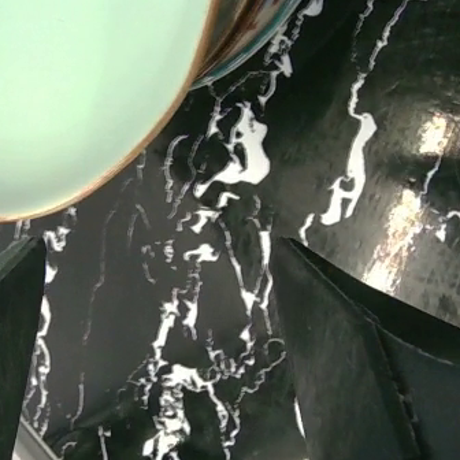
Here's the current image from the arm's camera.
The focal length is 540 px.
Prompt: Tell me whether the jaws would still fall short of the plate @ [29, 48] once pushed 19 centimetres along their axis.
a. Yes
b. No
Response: b

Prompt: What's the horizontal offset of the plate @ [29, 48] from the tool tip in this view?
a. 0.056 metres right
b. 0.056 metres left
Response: b

